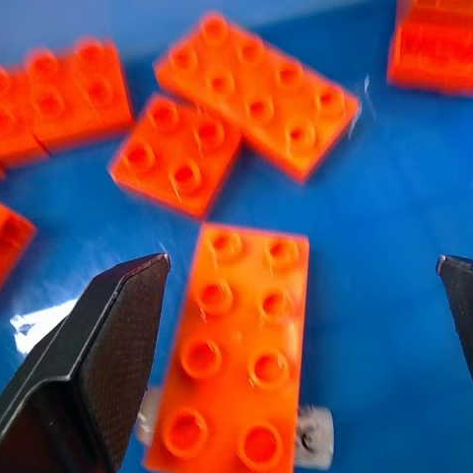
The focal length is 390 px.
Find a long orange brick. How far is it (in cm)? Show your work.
Position in the image: (232, 345)
Opposite edges: (175, 346), (300, 358)
Size in the image = √((300 − 175)² + (358 − 346)²) = 126 px
Actual size ≈ 3.3 cm
Depth = focal length × actual size / size in the image = 390 × 3.3 / 126 = 10.2 cm
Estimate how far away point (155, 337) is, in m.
0.086
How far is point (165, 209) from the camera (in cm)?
13.2
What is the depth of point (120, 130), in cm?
13.7
